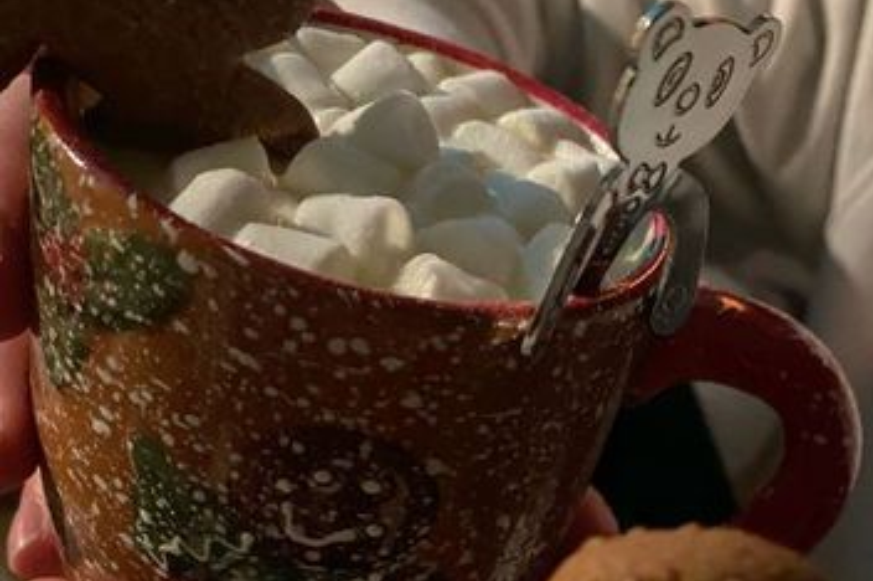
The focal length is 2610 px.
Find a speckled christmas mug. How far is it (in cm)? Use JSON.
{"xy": [345, 430], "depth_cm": 36.0}
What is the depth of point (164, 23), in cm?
36.5
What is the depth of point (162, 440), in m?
0.371
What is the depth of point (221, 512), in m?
0.374
